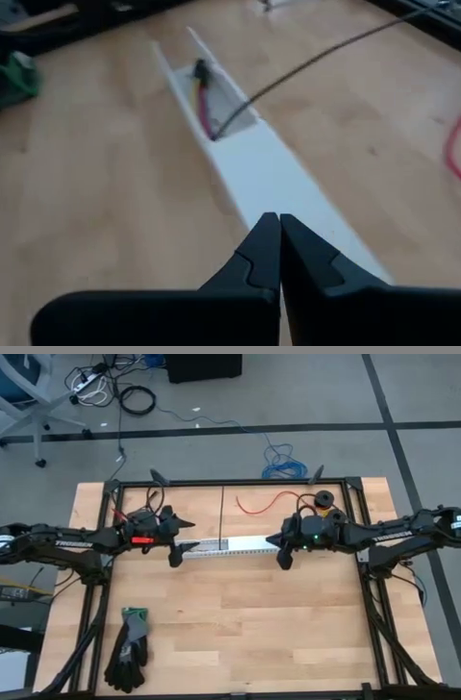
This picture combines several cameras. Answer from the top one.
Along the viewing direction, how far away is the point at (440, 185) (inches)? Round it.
9in
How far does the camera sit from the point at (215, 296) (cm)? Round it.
4cm
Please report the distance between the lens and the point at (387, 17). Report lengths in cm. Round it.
39cm
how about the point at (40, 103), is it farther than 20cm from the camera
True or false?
true
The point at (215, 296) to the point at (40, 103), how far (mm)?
472mm
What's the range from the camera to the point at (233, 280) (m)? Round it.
0.06m
